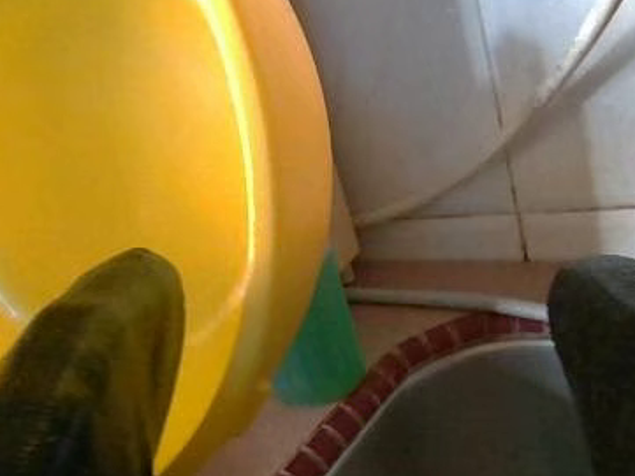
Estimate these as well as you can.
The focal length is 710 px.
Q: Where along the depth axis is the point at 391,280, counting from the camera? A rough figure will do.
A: The camera is 20 inches from the point at 391,280.
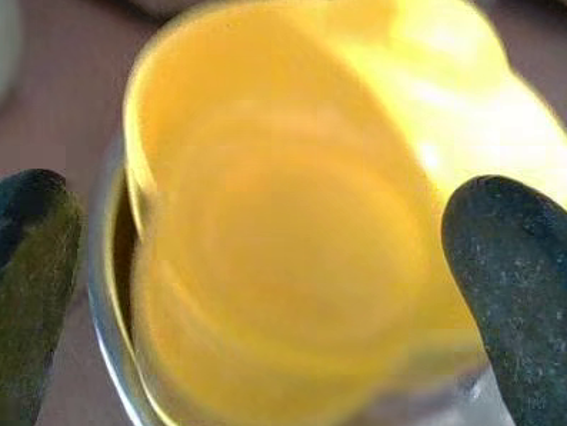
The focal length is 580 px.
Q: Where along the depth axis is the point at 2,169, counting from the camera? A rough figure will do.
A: The camera is 7 inches from the point at 2,169.
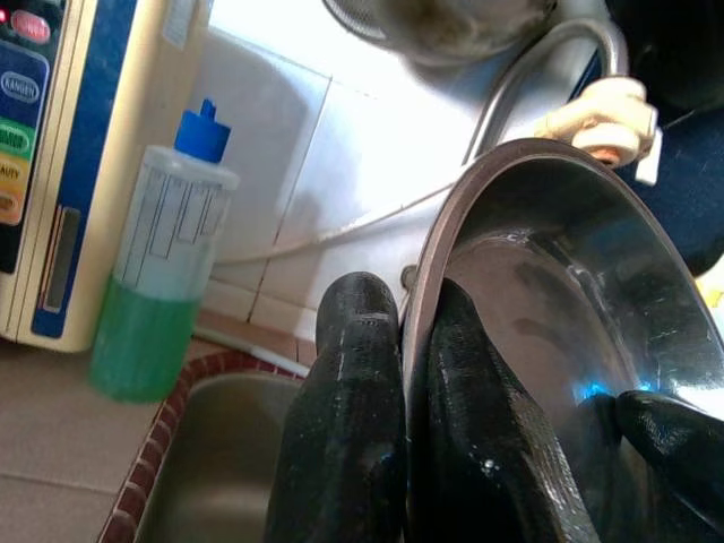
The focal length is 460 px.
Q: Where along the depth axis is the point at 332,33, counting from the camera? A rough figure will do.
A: The camera is 17 inches from the point at 332,33.
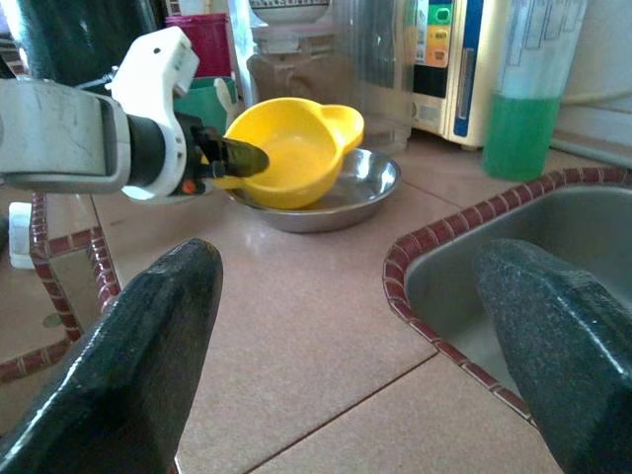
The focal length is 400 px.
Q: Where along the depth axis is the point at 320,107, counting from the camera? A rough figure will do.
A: The camera is 14 inches from the point at 320,107.
